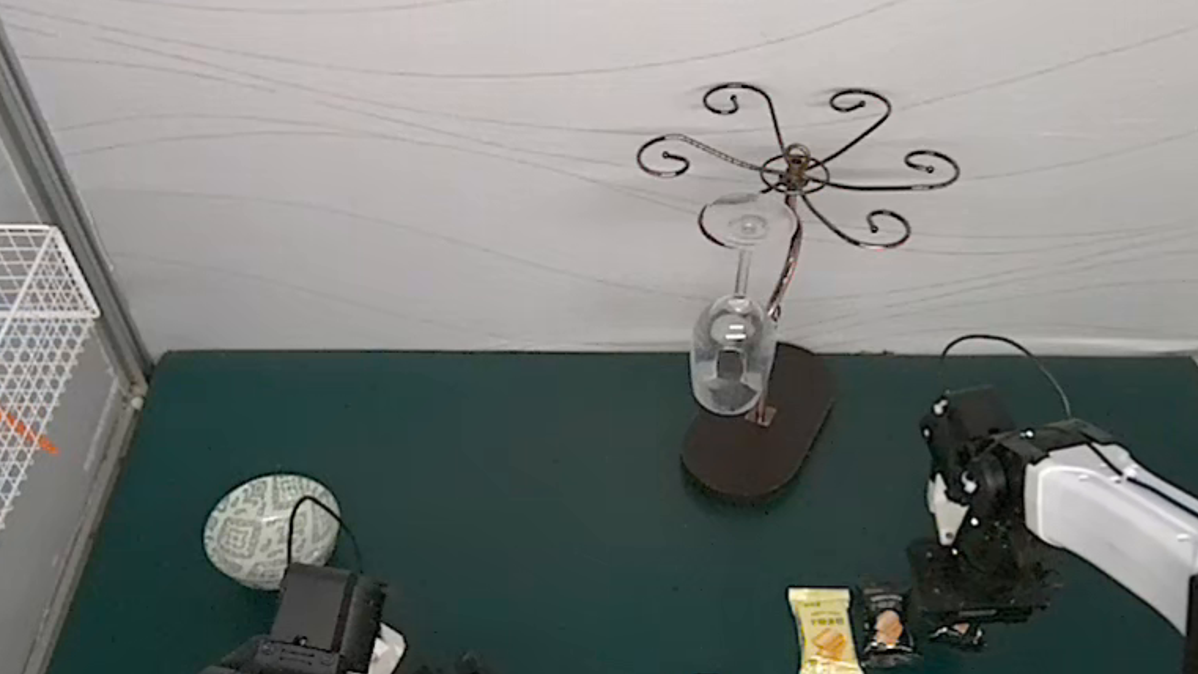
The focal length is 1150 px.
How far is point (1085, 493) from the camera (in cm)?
69.1
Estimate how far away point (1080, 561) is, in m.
0.70
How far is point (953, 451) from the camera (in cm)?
85.1
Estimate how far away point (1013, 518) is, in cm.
75.2
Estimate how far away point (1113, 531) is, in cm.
66.2
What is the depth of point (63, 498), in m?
1.18
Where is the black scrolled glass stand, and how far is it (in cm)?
(746, 455), 115.3 cm
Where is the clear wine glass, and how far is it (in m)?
(735, 345), 0.966 m
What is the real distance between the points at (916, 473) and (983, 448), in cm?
37.1
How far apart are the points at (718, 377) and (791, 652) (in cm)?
25.2
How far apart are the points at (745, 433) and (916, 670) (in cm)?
29.2
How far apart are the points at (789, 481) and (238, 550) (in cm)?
52.1
